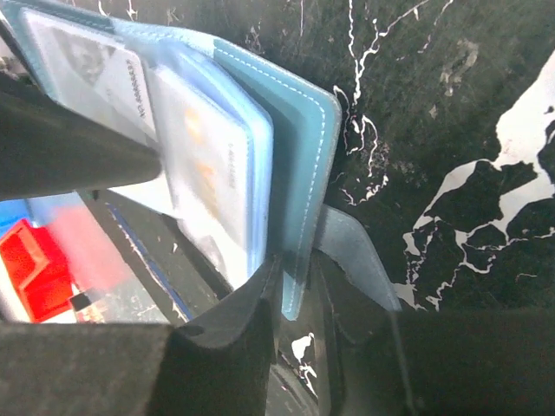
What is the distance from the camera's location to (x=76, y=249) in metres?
0.578

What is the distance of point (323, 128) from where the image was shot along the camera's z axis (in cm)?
11.0

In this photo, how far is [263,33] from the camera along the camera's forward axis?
12.6cm

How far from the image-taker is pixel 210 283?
26.2cm

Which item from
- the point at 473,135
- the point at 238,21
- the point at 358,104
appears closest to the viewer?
the point at 473,135

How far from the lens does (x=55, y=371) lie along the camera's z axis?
0.031 meters

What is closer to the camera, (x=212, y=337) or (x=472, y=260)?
(x=212, y=337)

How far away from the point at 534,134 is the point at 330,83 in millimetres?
58

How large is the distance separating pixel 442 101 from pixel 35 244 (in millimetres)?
765

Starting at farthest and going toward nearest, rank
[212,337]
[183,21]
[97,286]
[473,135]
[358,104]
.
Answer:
[97,286] > [183,21] > [358,104] > [473,135] > [212,337]

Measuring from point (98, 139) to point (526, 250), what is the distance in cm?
14.8

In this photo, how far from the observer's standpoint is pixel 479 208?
0.308 ft

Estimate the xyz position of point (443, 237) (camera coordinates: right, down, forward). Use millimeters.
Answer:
(48, 9, 105)

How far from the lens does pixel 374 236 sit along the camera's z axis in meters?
0.125

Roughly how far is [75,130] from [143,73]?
3.3 centimetres

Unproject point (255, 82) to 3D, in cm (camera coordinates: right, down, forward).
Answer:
(-0.7, -4.0, 12.2)

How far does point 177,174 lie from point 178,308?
0.183 meters

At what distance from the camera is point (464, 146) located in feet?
0.298

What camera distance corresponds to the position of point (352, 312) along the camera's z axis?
7.9cm

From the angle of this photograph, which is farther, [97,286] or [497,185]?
[97,286]

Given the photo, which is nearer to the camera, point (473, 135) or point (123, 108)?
point (473, 135)

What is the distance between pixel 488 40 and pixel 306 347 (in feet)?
0.515

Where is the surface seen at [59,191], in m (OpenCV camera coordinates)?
(-0.092, -0.007, 0.163)
